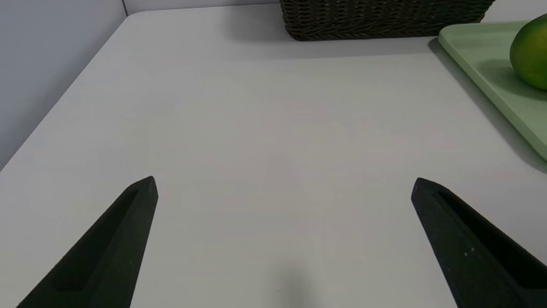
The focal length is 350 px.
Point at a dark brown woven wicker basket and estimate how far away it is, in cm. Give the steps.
Location: (318, 19)
Edge pixels: (284, 20), (480, 20)
Size in pixels = 480 − 284 = 196 px
Real size ≈ 23.6 cm
Depth = focal length × real size / size in pixels = 350 × 23.6 / 196 = 42.1 cm
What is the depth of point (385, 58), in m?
0.39
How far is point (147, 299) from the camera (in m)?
0.20
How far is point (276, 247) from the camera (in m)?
0.22
